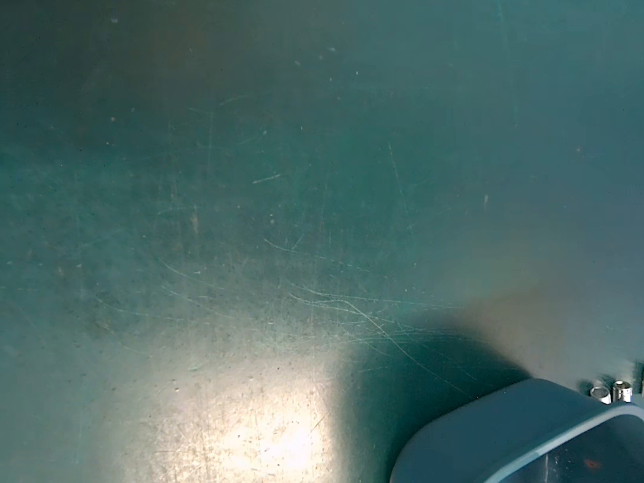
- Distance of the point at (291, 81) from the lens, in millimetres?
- 175 mm.
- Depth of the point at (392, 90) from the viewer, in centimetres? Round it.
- 19 cm.
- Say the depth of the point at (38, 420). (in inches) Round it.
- 7 in.
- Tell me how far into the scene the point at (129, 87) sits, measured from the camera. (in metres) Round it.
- 0.16 m.
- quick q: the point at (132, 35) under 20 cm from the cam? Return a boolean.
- True
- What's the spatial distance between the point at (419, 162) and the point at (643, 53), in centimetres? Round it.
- 17 cm.
